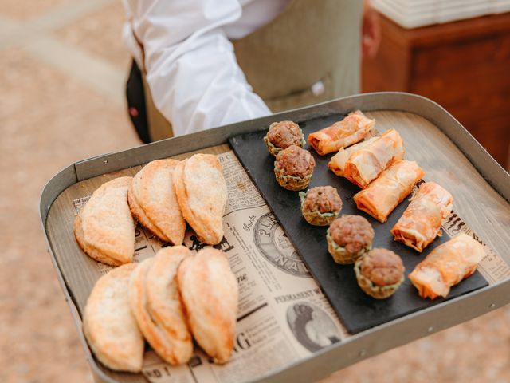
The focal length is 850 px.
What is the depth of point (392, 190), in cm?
84.8
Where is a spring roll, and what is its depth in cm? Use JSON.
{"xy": [447, 266], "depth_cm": 76.2}
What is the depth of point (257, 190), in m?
0.87
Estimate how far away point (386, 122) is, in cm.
96.4
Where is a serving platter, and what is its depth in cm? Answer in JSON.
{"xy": [317, 245], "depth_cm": 80.7}
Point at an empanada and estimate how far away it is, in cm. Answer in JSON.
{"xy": [162, 305], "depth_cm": 71.9}
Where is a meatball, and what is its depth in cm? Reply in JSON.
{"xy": [379, 273], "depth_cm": 74.3}
